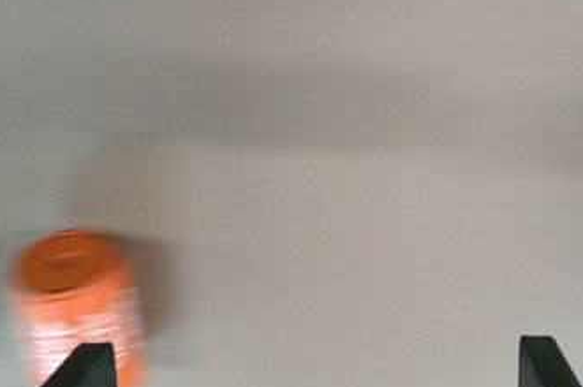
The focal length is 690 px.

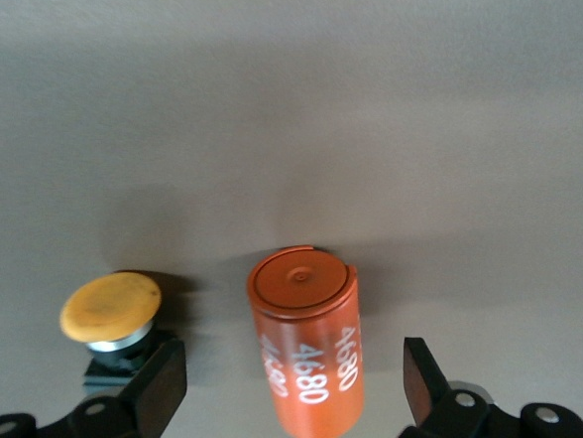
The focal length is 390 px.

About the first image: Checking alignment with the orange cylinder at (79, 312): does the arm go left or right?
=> Left
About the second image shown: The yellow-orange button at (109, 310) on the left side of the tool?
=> Yes
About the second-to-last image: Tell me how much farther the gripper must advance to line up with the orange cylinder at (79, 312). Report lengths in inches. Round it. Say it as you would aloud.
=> Five inches
